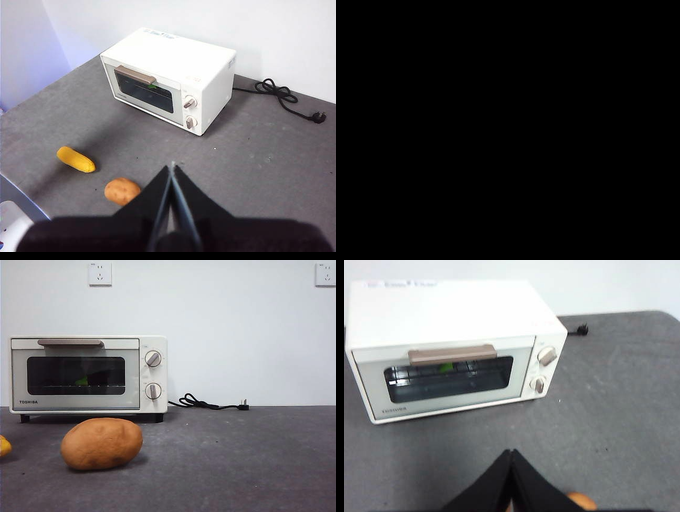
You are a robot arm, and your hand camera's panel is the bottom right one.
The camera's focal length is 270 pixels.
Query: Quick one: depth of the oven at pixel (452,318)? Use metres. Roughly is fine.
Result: Around 0.47 m.
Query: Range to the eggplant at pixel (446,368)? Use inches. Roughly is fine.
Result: 19 in or so.
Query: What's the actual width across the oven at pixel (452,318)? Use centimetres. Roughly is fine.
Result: It measures about 36 cm.
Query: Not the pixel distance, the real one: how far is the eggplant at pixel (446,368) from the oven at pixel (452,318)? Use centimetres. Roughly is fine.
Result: It comes to 9 cm.
